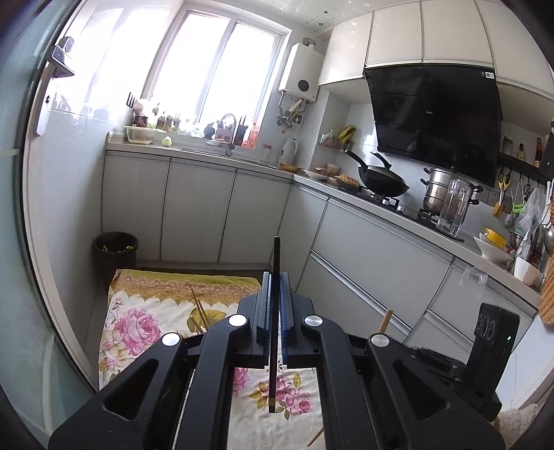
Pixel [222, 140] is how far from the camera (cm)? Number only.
157
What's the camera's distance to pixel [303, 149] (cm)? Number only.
182
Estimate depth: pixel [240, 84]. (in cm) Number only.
161
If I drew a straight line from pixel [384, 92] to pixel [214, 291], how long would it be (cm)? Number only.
149
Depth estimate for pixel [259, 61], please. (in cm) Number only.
158
